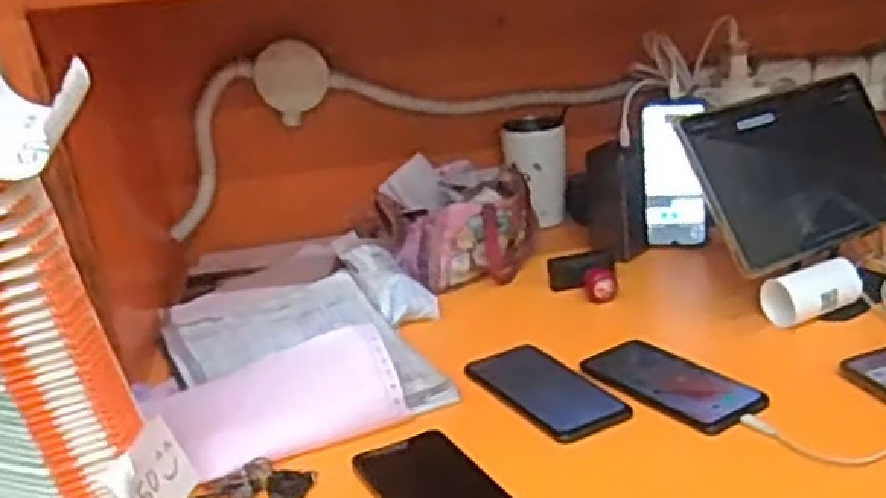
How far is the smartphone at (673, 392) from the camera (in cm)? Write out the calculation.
Edges: (595, 354), (745, 417)
Actual size across the line of sight ≈ 14.2 cm
Size in the image = sqrt((745 - 595)^2 + (417 - 354)^2) = 163 px
Focal length ≈ 970 px
Depth = focal length * actual size / size in the image = 970 * 14.2 / 163 = 84.5 cm
